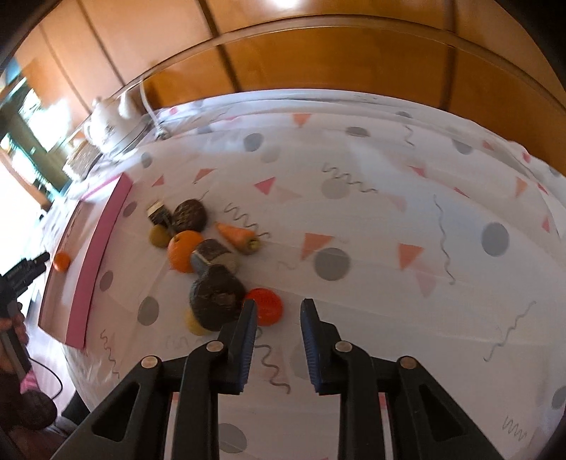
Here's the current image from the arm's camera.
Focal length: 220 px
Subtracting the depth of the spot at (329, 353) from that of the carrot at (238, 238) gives 0.12 m.
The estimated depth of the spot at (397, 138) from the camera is 0.20 m.
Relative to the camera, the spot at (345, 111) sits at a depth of 0.26 m.
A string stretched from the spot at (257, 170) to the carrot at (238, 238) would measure 0.11 m.
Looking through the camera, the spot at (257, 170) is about 0.26 m away.
